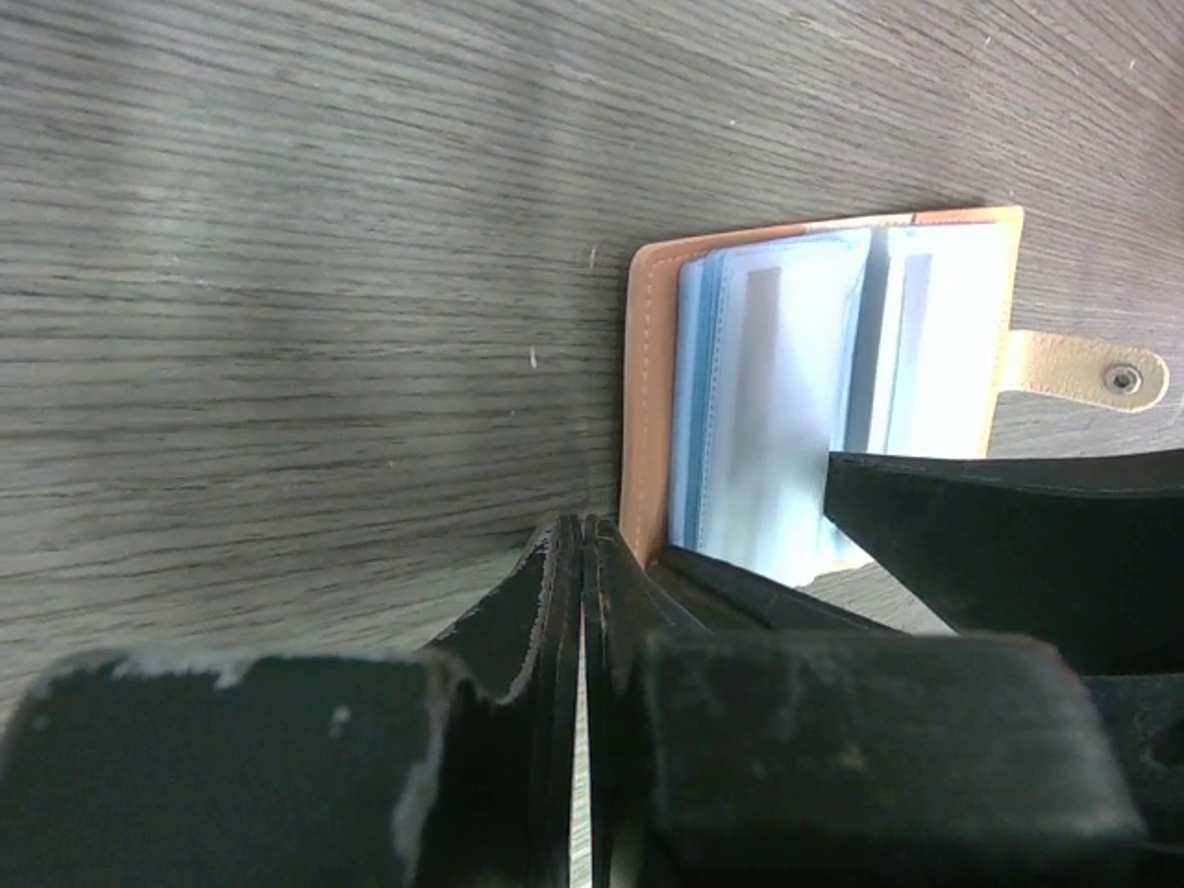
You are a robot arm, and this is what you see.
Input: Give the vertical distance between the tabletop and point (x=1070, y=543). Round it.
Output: 7 centimeters
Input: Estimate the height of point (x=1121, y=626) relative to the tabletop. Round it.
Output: 8 centimeters
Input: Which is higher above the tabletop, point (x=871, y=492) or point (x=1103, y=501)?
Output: Point (x=1103, y=501)
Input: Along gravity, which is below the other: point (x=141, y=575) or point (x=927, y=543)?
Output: Point (x=141, y=575)
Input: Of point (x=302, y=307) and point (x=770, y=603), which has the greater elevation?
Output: Point (x=770, y=603)
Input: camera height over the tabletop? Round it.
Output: 11 centimeters
